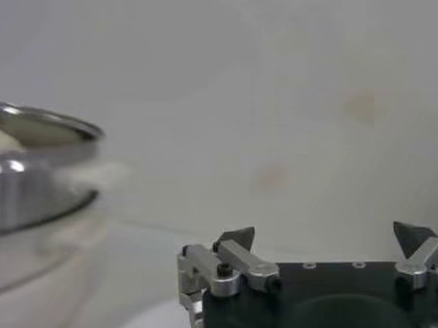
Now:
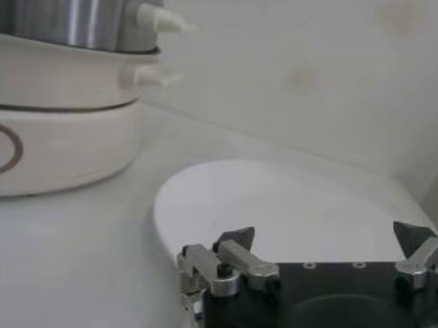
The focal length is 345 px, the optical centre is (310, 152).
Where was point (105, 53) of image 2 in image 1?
[14, 232]
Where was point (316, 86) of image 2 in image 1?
[286, 185]
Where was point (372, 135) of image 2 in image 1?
[352, 227]
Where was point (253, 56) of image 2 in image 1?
[219, 162]
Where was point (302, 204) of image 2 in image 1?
out of view
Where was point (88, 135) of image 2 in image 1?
[0, 317]
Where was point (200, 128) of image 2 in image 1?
[168, 243]
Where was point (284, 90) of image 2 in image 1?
[253, 191]
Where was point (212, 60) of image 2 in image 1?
[178, 170]
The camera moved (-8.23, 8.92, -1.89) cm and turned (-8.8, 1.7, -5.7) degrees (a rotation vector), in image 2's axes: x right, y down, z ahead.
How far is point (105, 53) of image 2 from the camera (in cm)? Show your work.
Match in image 1: (14, 232)
Lens distortion: small
With the camera's turn undone = (14, 232) rotated by (8.8, -1.7, 5.7) degrees = (-3, 149)
Parallax in x = -3 - 105 = -108 px
Pixels from centre = -3 - 310 = -313 px
Depth = (focal length × move right - pixels from centre × move ahead) / parallax = (345 × (-8.23) - (-313) × (-1.89)) / (-108) = (-2839.35 - 591.57) / (-108) = -3430.92 / (-108) = 31.8 cm
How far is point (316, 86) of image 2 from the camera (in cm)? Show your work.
Match in image 1: (286, 185)
Lens distortion: small
With the camera's turn undone = (286, 185) rotated by (8.8, -1.7, 5.7) degrees = (275, 129)
Parallax in y = 129 - 86 = 43 px
Pixels from centre = 129 - 152 = -23 px
Depth = (focal length × move down - pixels from centre × move ahead) / parallax = (345 × 8.92 - (-23) × (-1.89)) / 43 = (3077.4 - 43.47) / 43 = 3033.93 / 43 = 70.6 cm
